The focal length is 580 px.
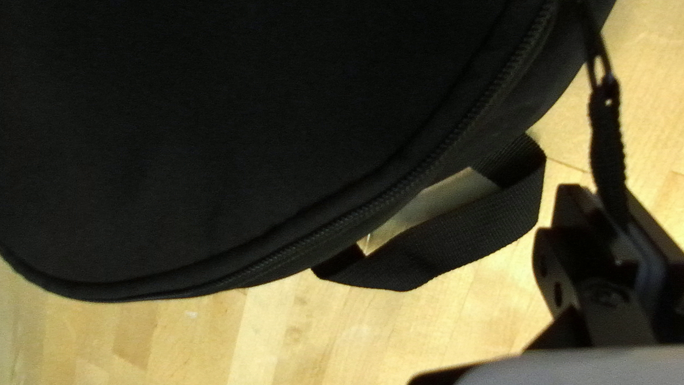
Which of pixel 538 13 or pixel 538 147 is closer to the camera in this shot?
pixel 538 13

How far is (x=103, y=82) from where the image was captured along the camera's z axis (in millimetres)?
201

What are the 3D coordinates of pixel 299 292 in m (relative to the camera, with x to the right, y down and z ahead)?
(-0.023, 0.054, 0.312)

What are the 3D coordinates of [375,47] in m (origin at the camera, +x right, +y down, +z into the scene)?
(0.009, -0.040, 0.158)

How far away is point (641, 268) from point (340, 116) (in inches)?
3.45

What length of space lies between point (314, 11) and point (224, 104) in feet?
0.139

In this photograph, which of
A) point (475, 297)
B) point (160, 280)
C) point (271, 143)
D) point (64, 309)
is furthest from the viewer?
point (64, 309)

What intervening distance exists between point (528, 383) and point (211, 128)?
0.451 ft

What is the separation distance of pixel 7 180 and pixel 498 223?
202mm

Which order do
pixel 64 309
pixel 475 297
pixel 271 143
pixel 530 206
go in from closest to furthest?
pixel 271 143 → pixel 530 206 → pixel 475 297 → pixel 64 309

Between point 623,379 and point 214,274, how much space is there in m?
0.149

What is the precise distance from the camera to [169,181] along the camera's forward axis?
0.198 meters

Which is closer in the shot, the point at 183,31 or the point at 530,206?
the point at 183,31

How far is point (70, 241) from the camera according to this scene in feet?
0.735

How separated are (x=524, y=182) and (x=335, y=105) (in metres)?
0.105

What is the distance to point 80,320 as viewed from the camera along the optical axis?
1.264 ft

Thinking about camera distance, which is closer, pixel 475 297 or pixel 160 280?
pixel 160 280

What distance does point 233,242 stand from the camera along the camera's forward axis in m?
0.192

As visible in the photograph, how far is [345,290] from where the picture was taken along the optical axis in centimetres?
30.0

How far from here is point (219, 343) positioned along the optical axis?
343 mm

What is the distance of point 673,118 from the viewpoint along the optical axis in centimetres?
22.2

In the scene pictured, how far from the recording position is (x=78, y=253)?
0.734ft

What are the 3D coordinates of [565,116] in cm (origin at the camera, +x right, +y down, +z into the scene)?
(9.4, -3.2, 23.7)
